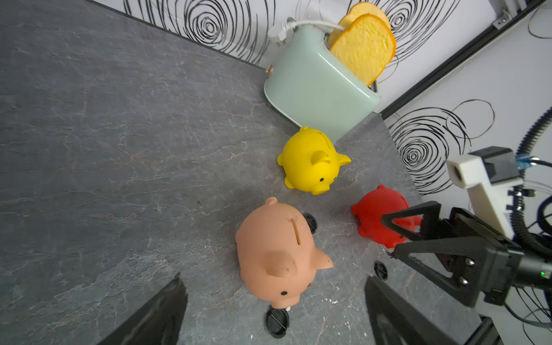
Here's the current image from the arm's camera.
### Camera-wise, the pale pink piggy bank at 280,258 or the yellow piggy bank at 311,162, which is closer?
pale pink piggy bank

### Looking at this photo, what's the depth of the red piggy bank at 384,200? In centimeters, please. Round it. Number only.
40

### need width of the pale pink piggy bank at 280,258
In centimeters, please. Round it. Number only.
11

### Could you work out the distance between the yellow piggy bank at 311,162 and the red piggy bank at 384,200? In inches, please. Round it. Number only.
8

